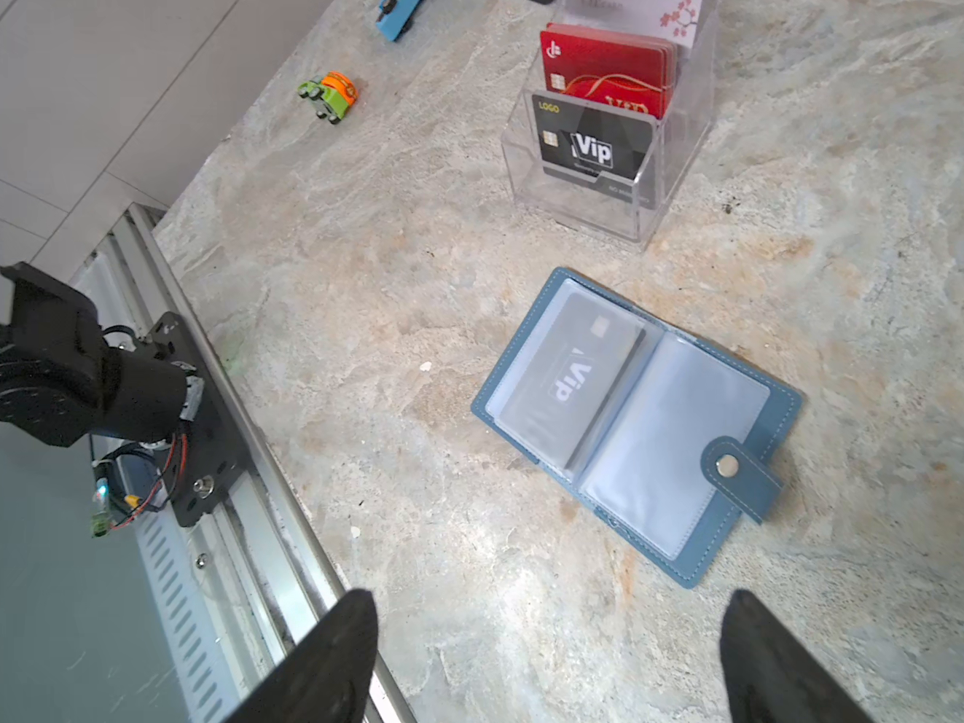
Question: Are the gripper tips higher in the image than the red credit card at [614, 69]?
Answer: No.

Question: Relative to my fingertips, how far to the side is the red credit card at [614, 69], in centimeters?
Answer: 4.8 cm right.

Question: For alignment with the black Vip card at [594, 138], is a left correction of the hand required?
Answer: No.

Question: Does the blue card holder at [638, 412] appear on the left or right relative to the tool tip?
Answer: Right.

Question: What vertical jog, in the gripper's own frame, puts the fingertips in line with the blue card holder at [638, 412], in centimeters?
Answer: 6.4 cm down.

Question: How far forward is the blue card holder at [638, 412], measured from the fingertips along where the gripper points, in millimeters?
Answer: 157 mm.

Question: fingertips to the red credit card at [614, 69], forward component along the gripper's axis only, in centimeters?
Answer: 25.7 cm.

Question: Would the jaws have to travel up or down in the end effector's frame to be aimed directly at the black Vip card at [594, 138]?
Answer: Up.

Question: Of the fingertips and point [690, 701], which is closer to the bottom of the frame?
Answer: Point [690, 701].

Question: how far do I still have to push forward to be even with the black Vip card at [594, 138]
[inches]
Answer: 9.9 in.

